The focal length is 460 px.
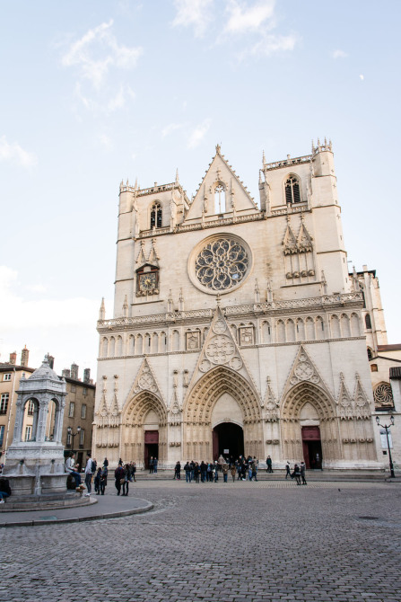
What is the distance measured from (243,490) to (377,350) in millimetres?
29899

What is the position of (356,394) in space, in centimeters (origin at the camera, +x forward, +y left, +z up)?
(3038, -1033, -620)

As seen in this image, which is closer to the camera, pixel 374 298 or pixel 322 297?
pixel 322 297

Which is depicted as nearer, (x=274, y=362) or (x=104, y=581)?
(x=104, y=581)

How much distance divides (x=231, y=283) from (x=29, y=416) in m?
20.8

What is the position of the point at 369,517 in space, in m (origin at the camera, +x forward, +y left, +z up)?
(11.91, -4.37, -5.60)

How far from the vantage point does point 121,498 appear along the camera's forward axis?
677 inches

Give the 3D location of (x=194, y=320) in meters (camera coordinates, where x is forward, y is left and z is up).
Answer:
(35.94, 0.49, -1.51)

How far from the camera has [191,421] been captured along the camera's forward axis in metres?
34.0

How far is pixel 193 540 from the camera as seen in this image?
901 centimetres

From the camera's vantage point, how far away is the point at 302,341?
32781 mm

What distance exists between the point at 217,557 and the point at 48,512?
714 centimetres

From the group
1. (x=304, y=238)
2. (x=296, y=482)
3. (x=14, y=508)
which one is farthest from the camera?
(x=304, y=238)

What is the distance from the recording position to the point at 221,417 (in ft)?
114

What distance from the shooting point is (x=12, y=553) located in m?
7.92

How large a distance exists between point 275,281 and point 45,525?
1091 inches

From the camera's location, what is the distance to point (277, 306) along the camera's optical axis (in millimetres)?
34156

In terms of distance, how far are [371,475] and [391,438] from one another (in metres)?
3.43

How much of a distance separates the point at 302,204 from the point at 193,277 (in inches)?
428

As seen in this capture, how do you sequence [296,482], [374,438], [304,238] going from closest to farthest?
[296,482]
[374,438]
[304,238]

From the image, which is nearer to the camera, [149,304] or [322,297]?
[322,297]

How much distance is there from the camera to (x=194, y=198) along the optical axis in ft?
138

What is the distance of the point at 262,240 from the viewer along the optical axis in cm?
3766
